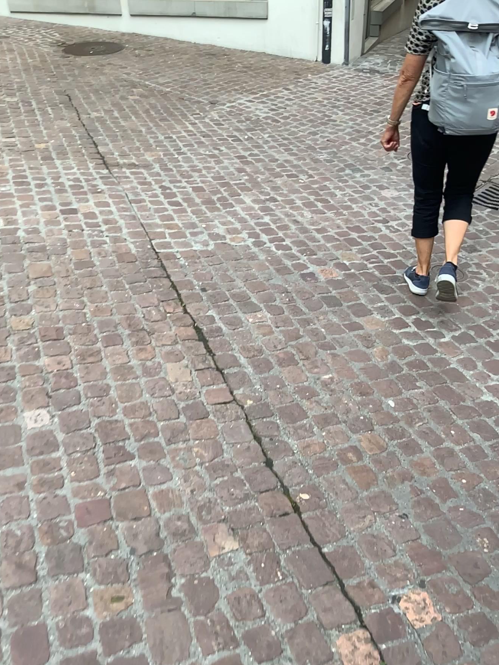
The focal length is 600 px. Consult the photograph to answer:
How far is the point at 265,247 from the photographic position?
3224 millimetres

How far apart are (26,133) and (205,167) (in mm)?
1415

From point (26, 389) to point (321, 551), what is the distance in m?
1.15

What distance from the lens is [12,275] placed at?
274 centimetres

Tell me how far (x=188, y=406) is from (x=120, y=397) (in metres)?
0.24

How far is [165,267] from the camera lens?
295 centimetres

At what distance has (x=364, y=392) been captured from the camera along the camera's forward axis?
230cm

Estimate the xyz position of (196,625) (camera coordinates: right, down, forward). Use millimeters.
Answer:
(-127, 710, 1488)

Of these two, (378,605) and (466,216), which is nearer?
(378,605)

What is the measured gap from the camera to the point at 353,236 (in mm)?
3408

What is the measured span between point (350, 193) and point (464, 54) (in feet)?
5.82

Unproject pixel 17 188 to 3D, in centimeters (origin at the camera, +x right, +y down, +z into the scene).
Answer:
(-138, -86, 357)

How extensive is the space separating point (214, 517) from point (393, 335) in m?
1.24

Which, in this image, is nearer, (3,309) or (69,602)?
(69,602)

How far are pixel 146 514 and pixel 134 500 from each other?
61mm

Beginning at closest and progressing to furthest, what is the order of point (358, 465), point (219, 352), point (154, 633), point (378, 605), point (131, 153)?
1. point (154, 633)
2. point (378, 605)
3. point (358, 465)
4. point (219, 352)
5. point (131, 153)

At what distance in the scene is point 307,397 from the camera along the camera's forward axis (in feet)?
7.37

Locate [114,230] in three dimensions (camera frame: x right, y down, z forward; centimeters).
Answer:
(-72, -55, 321)

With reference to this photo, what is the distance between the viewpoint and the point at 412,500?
188cm

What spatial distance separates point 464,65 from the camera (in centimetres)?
215

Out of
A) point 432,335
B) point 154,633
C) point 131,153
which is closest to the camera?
point 154,633

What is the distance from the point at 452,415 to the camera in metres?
2.22

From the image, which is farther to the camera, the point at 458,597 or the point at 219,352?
the point at 219,352
